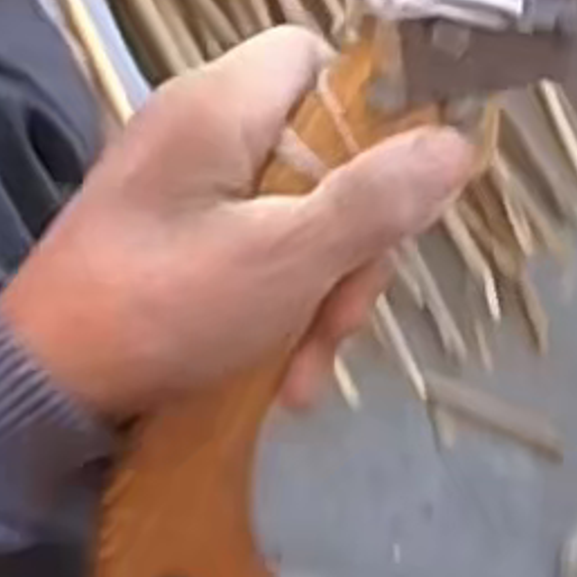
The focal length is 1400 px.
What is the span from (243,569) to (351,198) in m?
0.122

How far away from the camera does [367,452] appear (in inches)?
35.69

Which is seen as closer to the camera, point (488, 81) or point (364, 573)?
point (488, 81)

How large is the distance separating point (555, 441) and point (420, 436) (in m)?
0.089

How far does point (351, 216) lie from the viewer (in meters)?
0.354

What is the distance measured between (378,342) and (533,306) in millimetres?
106

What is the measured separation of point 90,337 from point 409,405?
57.8 centimetres

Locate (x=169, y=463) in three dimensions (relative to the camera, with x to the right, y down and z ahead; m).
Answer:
(-0.032, 0.048, 0.386)

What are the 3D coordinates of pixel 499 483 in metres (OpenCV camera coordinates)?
(0.138, 0.128, 0.908)

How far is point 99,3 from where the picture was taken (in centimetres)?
88.3

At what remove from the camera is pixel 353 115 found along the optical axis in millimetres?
369

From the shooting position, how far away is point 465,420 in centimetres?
90.6

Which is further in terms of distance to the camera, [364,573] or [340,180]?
[364,573]

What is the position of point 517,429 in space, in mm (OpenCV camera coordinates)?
(150, 92, 907)

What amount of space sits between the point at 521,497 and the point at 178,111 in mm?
606

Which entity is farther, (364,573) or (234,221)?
(364,573)

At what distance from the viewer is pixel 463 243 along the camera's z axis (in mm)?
883

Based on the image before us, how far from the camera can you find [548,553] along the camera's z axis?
0.903 meters

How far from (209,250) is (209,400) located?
0.167ft

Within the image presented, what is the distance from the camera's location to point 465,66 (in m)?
0.365

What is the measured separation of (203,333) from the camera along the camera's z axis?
0.347m
